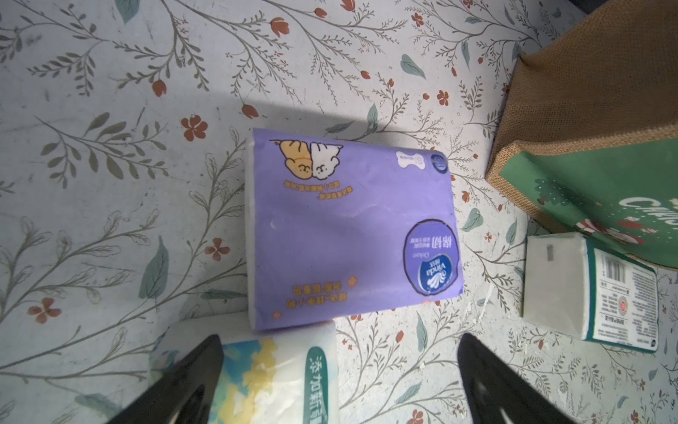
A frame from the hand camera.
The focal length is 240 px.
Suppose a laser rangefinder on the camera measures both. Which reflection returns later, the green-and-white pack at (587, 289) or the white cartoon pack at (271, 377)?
the green-and-white pack

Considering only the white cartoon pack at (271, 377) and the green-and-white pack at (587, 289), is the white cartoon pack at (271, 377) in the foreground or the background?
the foreground

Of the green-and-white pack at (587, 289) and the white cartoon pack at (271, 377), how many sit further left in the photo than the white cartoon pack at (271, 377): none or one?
none

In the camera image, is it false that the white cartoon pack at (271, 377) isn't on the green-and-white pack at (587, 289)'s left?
yes

